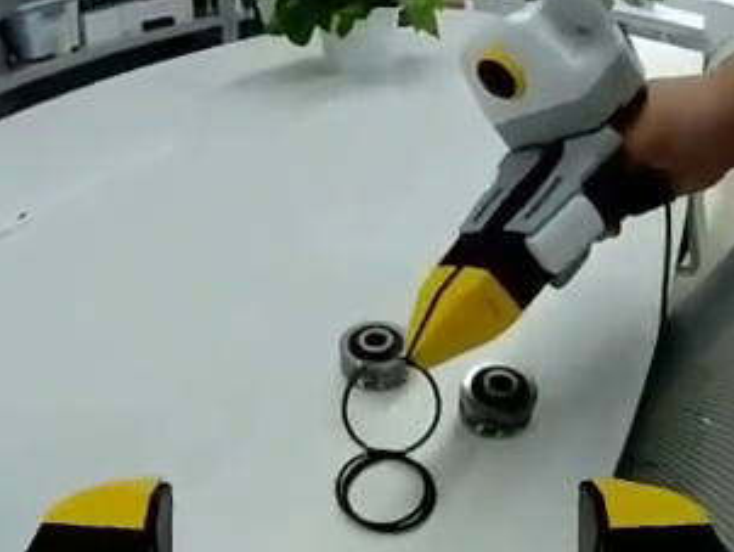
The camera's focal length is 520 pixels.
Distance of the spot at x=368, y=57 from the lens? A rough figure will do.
around 87 cm
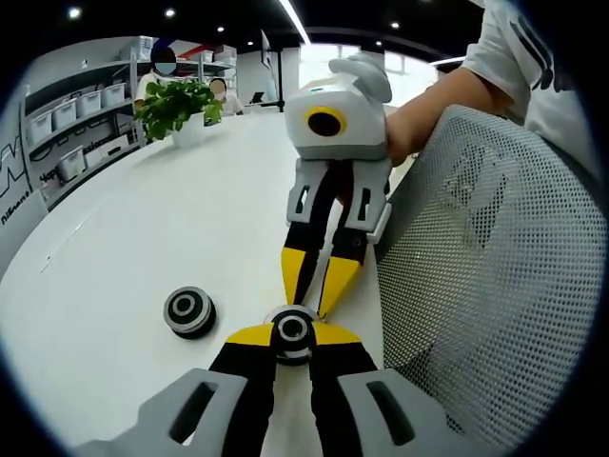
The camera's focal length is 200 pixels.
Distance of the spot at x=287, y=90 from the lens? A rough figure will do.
around 423 cm
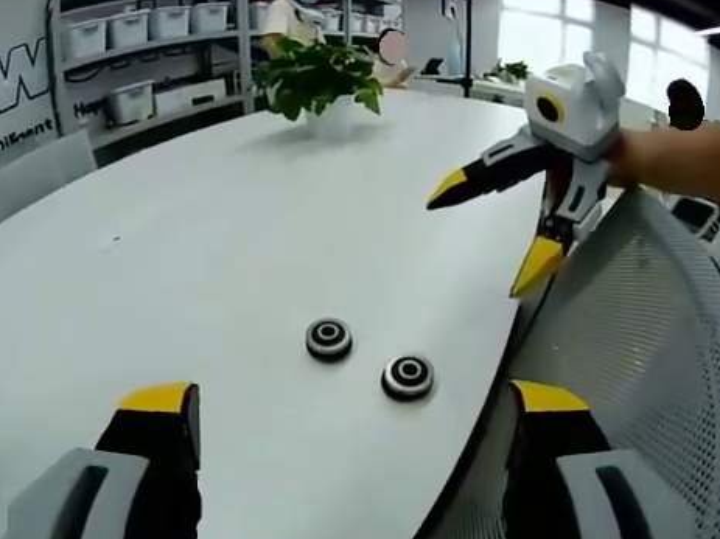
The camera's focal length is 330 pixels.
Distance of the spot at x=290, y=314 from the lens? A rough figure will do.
around 34 cm
